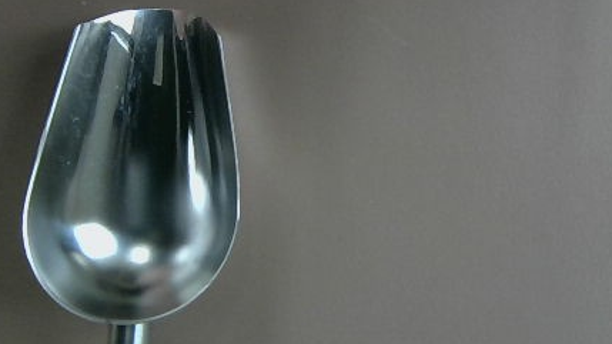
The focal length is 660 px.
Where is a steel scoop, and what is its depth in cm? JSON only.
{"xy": [130, 204], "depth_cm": 31.2}
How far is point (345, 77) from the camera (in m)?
0.336
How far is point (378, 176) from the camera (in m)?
0.338
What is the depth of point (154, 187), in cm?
31.3
